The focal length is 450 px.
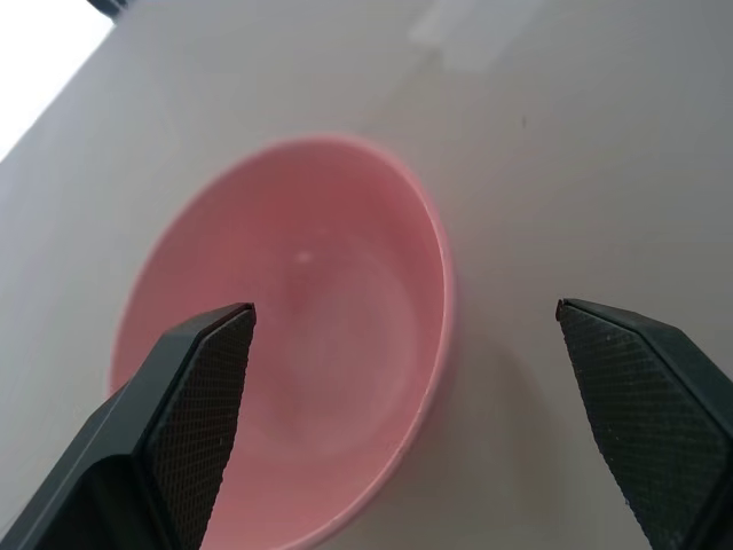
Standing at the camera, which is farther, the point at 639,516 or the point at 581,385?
the point at 581,385

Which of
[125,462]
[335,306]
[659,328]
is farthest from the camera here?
[335,306]

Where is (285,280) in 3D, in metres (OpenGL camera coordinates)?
(-0.036, -0.001, -0.201)

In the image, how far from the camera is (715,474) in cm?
5.8

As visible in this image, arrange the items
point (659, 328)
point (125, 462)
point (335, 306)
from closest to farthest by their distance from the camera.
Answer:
1. point (125, 462)
2. point (659, 328)
3. point (335, 306)

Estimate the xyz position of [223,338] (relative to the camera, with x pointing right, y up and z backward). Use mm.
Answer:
(-26, -11, -83)

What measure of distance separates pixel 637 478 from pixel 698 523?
0.043 feet

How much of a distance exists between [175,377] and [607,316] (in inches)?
3.00

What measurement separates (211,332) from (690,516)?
78 mm

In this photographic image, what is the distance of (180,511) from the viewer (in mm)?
63

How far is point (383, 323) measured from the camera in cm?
17.7

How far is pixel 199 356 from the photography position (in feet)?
0.234

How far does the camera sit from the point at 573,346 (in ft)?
0.320

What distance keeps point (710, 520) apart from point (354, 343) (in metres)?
0.133

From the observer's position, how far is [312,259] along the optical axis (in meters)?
0.199

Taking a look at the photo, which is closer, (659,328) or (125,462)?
(125,462)

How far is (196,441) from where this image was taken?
0.222ft

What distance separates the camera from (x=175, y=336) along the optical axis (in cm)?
7.6

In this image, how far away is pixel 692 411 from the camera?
6.2cm

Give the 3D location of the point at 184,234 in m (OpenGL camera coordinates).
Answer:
(-0.075, 0.018, -0.187)

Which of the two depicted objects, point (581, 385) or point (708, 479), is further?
point (581, 385)
